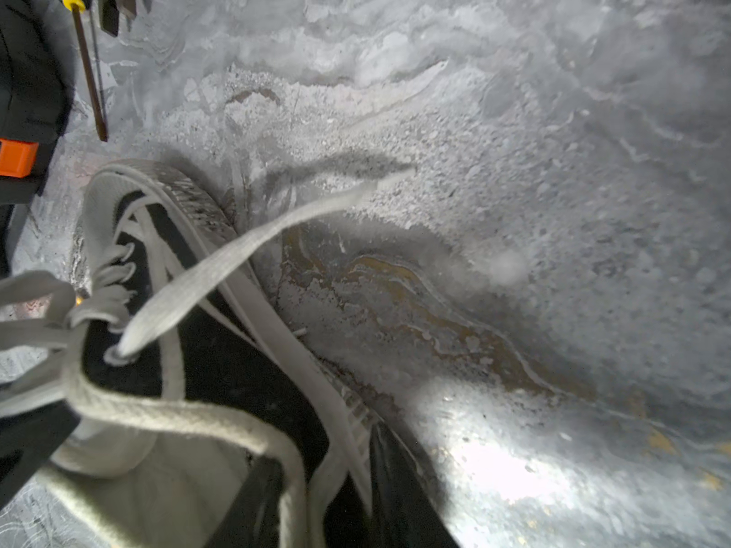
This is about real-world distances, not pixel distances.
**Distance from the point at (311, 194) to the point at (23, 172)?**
301 mm.

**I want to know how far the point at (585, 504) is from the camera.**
109 mm.

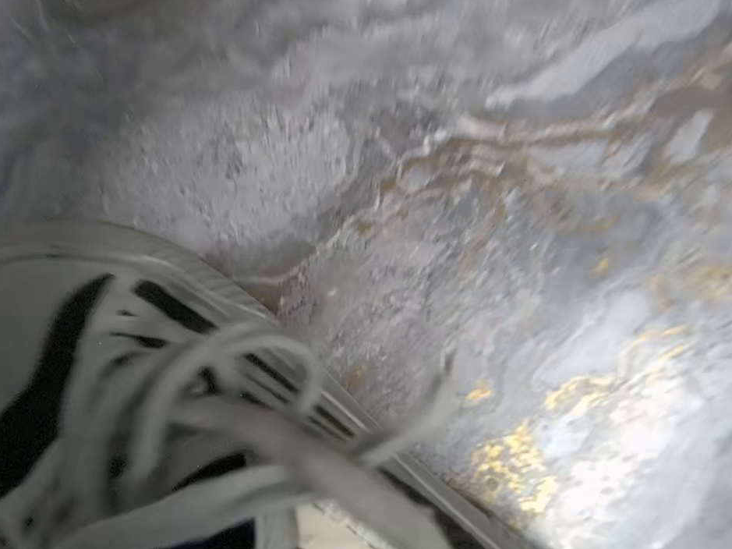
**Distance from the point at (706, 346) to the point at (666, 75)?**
72 mm.

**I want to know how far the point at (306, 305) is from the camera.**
168 mm.

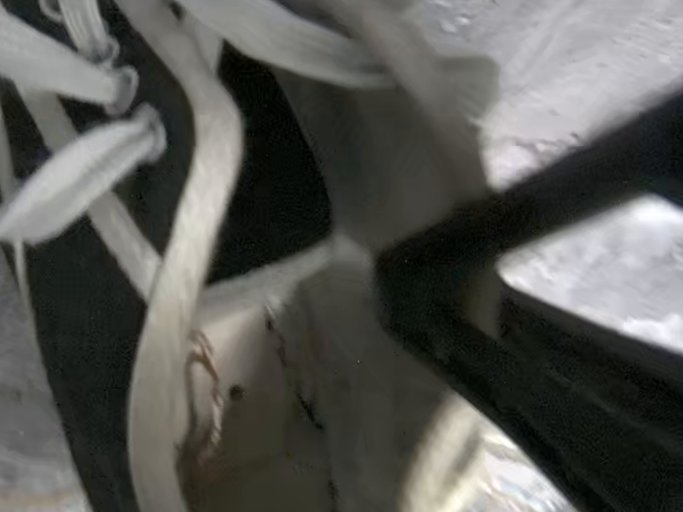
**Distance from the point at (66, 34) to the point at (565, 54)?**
164 mm.

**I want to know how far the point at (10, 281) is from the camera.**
145 mm.

